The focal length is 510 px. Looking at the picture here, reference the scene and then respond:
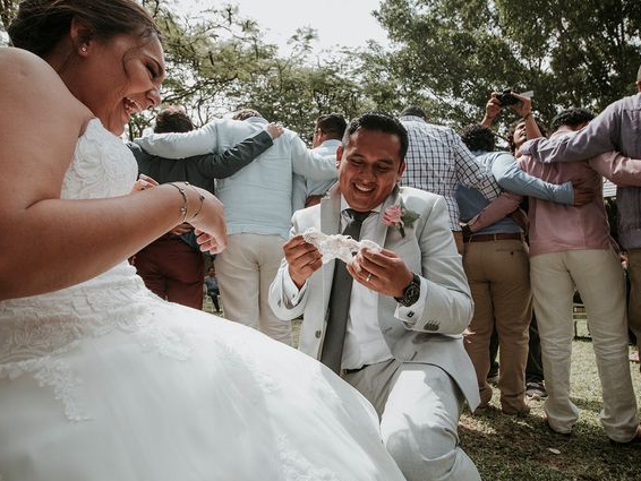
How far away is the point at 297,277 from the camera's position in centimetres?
258

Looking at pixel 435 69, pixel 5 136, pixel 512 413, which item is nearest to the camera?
pixel 5 136

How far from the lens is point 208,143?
4611mm

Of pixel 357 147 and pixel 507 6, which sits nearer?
pixel 357 147

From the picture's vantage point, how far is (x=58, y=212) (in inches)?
43.9

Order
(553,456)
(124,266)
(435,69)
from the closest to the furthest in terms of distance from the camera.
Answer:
(124,266)
(553,456)
(435,69)

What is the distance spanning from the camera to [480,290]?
489 cm

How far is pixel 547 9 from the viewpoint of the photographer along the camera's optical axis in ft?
52.9

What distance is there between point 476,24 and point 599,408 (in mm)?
17645

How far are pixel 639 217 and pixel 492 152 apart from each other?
1.73 m

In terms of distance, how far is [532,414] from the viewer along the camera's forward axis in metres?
4.68

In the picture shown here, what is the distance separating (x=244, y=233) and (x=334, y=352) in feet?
7.11

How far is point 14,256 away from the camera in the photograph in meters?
1.06

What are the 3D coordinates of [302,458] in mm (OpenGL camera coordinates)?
(-43, -532, -1245)

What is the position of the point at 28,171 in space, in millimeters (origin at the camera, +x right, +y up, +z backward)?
(-645, 153, -1117)

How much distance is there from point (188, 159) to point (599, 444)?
4136 mm

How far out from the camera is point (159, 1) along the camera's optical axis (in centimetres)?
1140

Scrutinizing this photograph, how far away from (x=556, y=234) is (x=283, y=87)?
13.7 metres

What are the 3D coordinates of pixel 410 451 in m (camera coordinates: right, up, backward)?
(0.35, -0.81, -1.97)

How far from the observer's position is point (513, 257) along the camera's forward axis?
187 inches

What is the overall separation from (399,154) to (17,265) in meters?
2.19

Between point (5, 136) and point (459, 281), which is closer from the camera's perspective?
point (5, 136)

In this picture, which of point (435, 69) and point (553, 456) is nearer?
point (553, 456)
